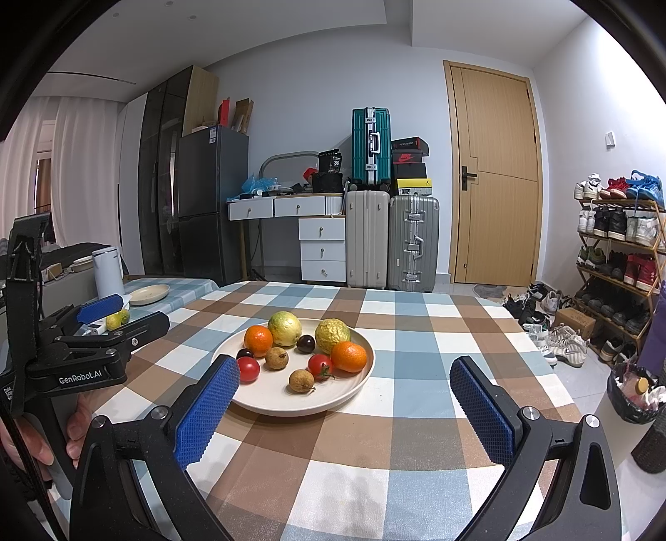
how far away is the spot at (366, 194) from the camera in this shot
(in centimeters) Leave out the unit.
169.0
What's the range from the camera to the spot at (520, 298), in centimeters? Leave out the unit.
161.2
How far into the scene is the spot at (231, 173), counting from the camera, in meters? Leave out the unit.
1.971
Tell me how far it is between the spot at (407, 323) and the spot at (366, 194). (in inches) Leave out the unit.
56.9
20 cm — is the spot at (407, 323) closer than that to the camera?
no
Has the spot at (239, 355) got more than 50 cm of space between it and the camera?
no
